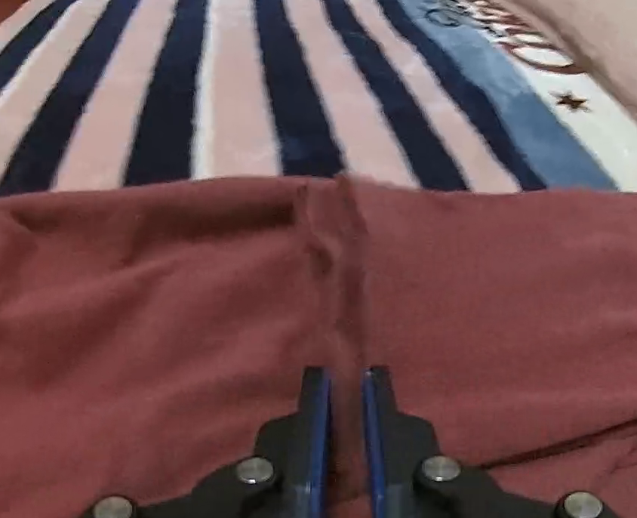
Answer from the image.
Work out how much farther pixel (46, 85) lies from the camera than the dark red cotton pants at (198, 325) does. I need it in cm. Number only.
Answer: 10.7
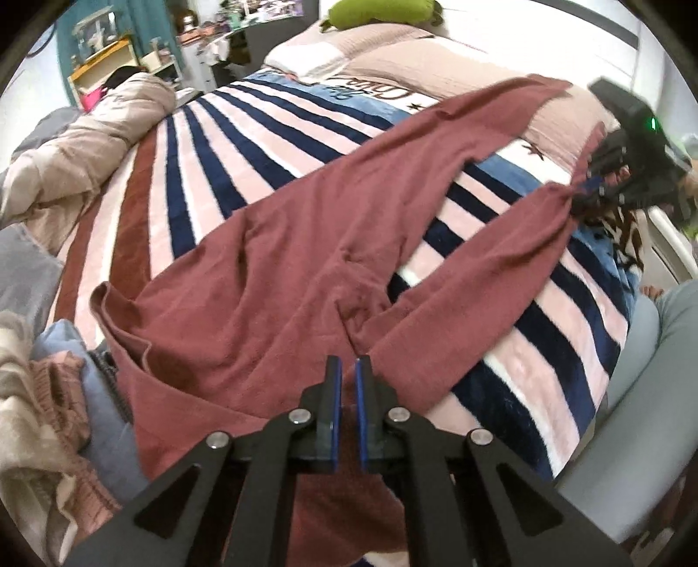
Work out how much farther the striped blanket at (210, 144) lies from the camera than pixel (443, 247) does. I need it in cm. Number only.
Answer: 20.4
